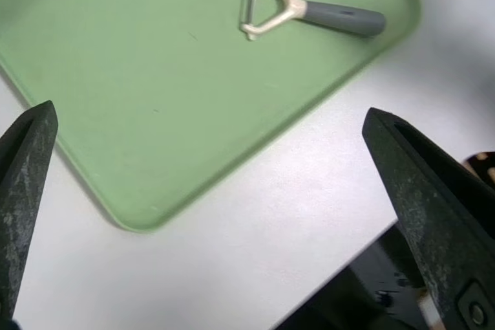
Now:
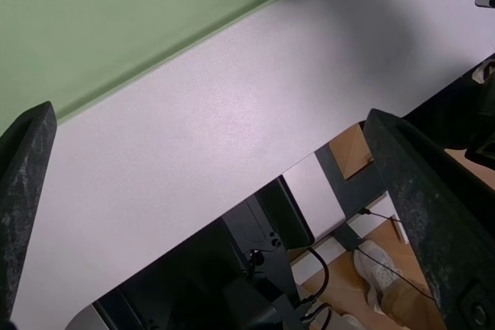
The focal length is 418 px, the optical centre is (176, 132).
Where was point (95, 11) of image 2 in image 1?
[232, 92]
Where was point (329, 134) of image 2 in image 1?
hidden
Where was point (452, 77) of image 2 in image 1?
out of view
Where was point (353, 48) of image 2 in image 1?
[451, 91]
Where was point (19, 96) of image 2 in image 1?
[181, 167]
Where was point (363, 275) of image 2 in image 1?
hidden
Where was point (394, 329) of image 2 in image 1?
out of view
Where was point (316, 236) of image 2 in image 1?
hidden
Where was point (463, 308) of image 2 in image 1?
on the gripper
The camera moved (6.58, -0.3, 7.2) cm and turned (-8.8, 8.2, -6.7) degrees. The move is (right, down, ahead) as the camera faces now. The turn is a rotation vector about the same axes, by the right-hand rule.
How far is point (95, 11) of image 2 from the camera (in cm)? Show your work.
In image 1: (232, 92)
Lens distortion: small
With the camera's turn undone = (232, 92) rotated by (8.8, -8.2, 6.7) degrees = (181, 30)
Disparity in x = 181 - 95 = 86 px
Pixels from centre = 181 - 176 = 5 px
Depth = (focal length · move right - pixels from centre · move ahead) / disparity = (418 · 6.58 - 5 · 7.2) / 86 = (2750.44 - 36) / 86 = 2714.44 / 86 = 31.6 cm
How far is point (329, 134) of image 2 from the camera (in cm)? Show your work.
In image 1: hidden, so can't triangulate
Estimated depth ≈ 40.0 cm
